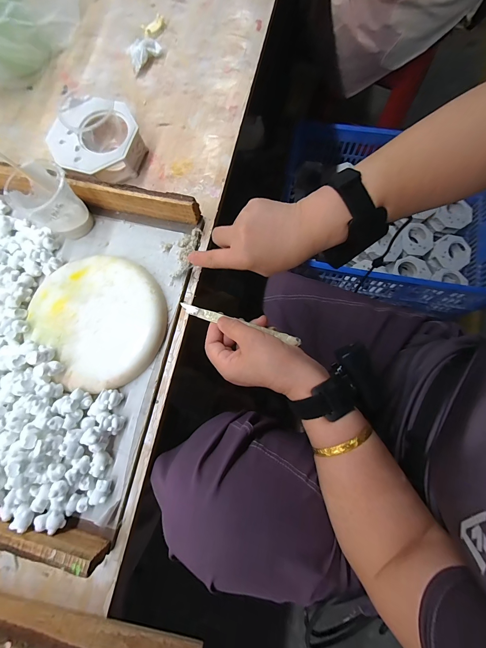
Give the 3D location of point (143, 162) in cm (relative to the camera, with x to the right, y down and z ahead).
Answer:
(-14.2, -23.0, 41.0)

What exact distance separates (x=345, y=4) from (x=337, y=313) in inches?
32.42

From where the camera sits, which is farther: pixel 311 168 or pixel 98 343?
pixel 311 168

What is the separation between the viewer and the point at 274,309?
53.0 cm

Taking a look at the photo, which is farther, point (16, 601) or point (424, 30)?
point (424, 30)

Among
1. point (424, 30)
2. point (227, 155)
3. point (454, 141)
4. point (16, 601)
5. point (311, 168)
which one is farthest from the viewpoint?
point (311, 168)

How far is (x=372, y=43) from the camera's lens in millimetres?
771

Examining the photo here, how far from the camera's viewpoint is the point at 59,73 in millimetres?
459

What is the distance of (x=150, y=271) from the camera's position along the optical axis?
1.195 ft

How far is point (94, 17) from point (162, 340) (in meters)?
0.568

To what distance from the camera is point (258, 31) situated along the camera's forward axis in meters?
0.459

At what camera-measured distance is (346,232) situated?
28.2cm

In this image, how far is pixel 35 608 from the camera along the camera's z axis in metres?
0.287

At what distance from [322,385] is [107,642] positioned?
307mm

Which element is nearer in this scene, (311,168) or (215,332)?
(215,332)

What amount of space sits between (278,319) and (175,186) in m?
0.275

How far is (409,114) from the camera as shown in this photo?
1.606m

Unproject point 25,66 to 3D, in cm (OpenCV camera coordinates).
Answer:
(-32.0, -37.9, 42.4)

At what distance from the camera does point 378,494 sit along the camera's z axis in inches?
9.56

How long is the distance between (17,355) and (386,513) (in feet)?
1.293

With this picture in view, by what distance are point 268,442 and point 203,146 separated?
40.6 centimetres

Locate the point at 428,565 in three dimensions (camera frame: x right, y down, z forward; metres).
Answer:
(0.135, 0.176, 0.210)

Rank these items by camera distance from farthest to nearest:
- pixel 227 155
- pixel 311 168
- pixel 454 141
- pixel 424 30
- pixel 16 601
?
1. pixel 311 168
2. pixel 424 30
3. pixel 227 155
4. pixel 16 601
5. pixel 454 141
